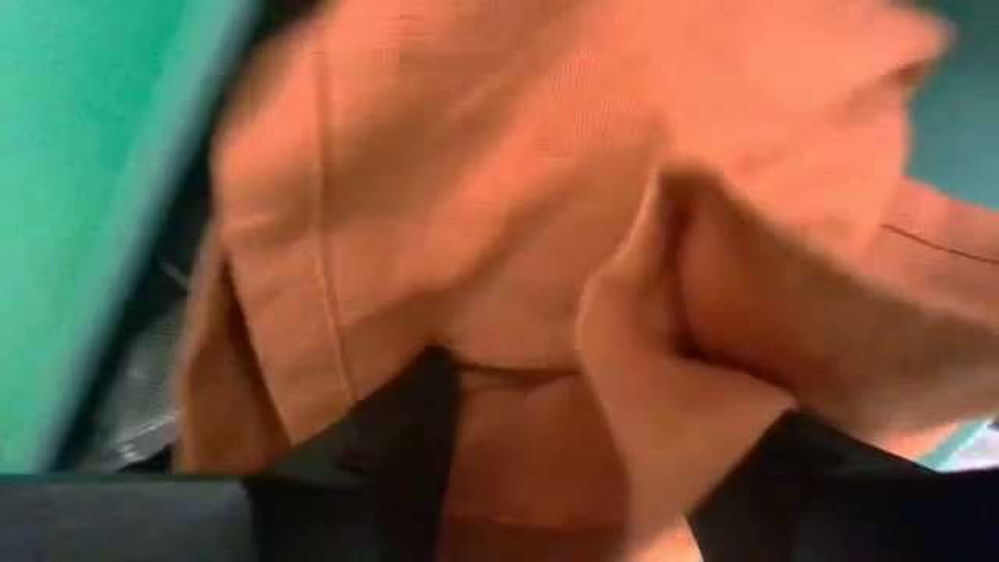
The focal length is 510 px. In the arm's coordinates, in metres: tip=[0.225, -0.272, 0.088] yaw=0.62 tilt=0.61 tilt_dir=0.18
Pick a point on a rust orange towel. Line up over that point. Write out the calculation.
Rust orange towel: pixel (456, 131)
Going straight down, the gripper lands at: (550, 373)
Gap right in the image ≈ -0.009 m
Gap up in the image ≈ 0.048 m
Image right, in the arm's axes = (cos(yaw), sin(yaw)) = (cos(0.62), sin(0.62)) = (0.814, 0.581)
Image up, in the arm's axes = (-sin(yaw), cos(yaw)) = (-0.581, 0.814)
Move = gap right × image right + gap up × image up = -0.009 × (0.814, 0.581) + 0.048 × (-0.581, 0.814) = (-0.035, 0.034) m
Goal = tip + move = (0.225, -0.272) + (-0.035, 0.034) = (0.190, -0.238) m
Distance to move = √((-0.035)² + 0.034²) = 0.049 m
Already lined up (within 0.02 m)? 0.049 ≥ 0.02, so no
